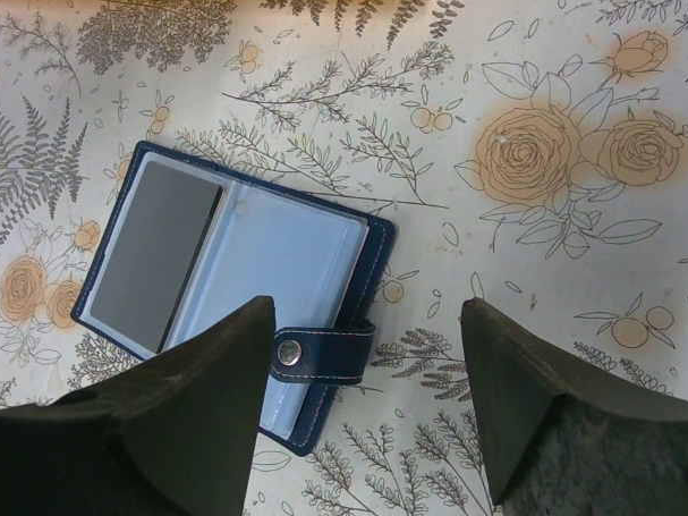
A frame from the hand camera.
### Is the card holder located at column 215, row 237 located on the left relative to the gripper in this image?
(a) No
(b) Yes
b

